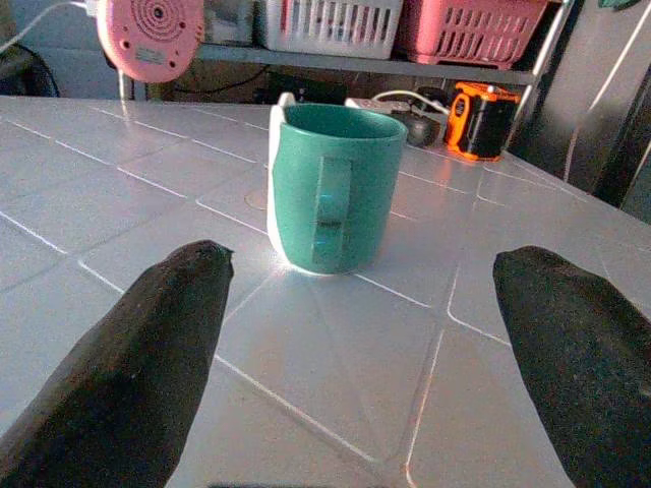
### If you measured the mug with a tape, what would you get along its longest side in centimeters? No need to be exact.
Around 11 cm.

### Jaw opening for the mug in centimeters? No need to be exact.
Around 8 cm.

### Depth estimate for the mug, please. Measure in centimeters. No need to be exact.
Around 22 cm.

